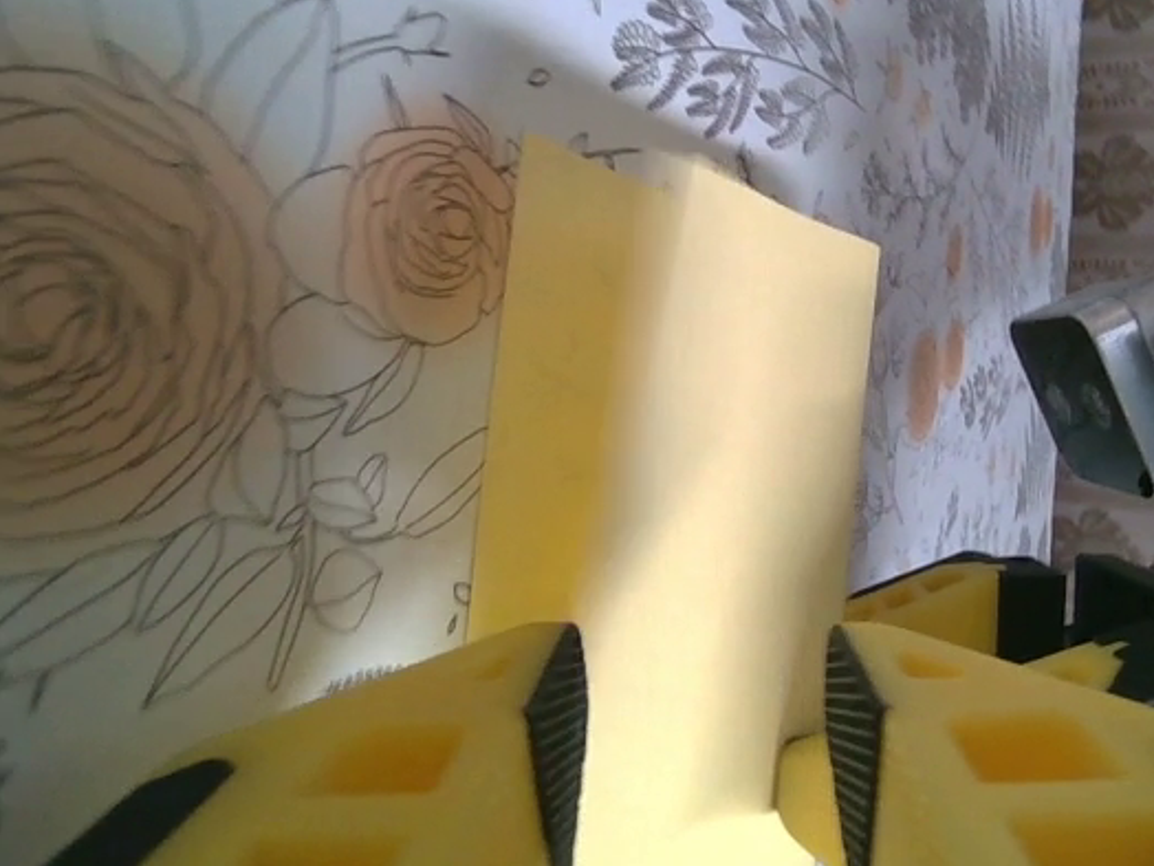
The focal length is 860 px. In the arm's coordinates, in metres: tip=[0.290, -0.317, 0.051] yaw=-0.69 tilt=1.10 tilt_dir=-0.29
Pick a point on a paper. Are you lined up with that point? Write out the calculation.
Paper: pixel (670, 512)
Spot straight below the gripper: (464, 602)
Gap right in the image: about 0.039 m
Gap up in the image: about 0.003 m
Image right, in the arm's axes = (cos(yaw), sin(yaw)) = (cos(-0.69), sin(-0.69)) = (0.771, -0.637)
Image up, in the arm's axes = (-sin(yaw), cos(yaw)) = (0.637, 0.771)
Move = gap right * image right + gap up * image up = 0.039 * (0.771, -0.637) + 0.003 * (0.637, 0.771) = (0.032, -0.023) m
Target = tip + move = (0.290, -0.317) + (0.032, -0.023) = (0.322, -0.340) m
Length of the move = sqrt(0.032^2 + (-0.023)^2) = 0.039 m
Lined up (within 0.02 m)? 0.039 >= 0.02, so no
